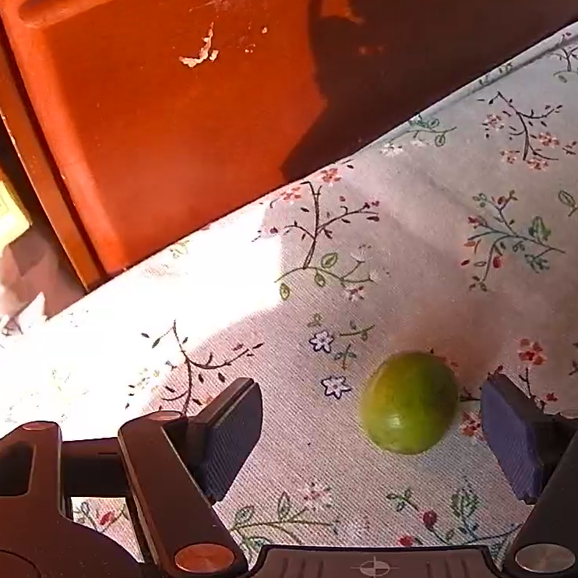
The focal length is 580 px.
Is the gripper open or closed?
The gripper is open.

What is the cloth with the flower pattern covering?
A flat surface, like a table or bed

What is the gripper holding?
The gripper isn't holding anything.

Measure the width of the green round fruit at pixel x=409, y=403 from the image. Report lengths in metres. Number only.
0.029

